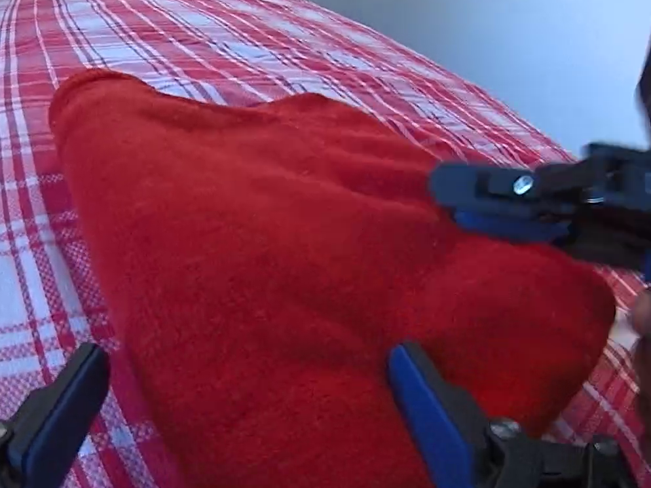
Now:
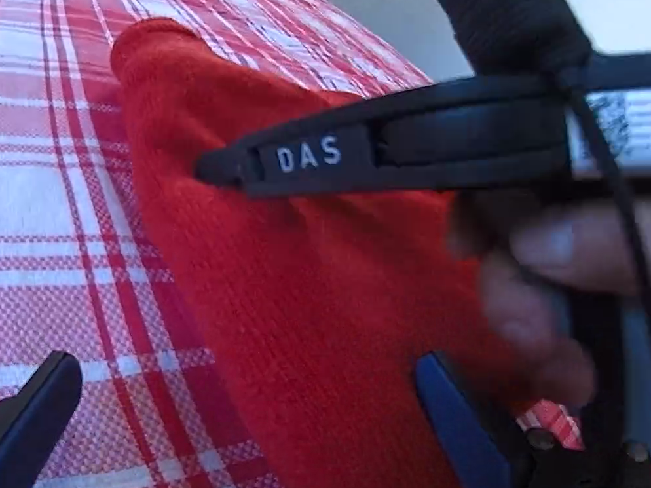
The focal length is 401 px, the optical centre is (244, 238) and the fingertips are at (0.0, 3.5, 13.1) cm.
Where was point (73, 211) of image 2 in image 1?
[25, 298]
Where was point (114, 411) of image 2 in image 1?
out of view
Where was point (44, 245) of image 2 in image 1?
[0, 337]
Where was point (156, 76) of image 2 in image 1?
[88, 131]
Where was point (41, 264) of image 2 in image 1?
out of view
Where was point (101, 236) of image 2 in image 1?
[51, 317]
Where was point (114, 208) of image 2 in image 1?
[64, 284]
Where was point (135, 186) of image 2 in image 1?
[84, 252]
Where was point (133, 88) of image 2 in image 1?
[70, 149]
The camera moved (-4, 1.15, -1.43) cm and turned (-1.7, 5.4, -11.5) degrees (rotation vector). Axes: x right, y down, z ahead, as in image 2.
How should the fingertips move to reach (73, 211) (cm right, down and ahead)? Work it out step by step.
Match in image 1: (25, 298)
Lens distortion: too large to triangulate
Depth by eye: about 16.1 cm
Right of the camera: about -7.4 cm
Down from the camera: about -1.1 cm
Offset = (right, down, depth) - fingertips = (-7.4, -1.1, 16.1) - (0.0, 3.5, 13.1) = (-7.4, -4.6, 3.0) cm
Would closing now pinch that exact spot? no
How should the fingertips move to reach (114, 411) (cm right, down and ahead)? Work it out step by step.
Match in image 1: out of view, so can't triangulate
Depth by eye: about 11.4 cm
Right of the camera: about -4.1 cm
Down from the camera: about 5.5 cm
Offset = (right, down, depth) - fingertips = (-4.1, 5.5, 11.4) - (0.0, 3.5, 13.1) = (-4.1, 2.0, -1.7) cm
Would closing now pinch that exact spot? maybe
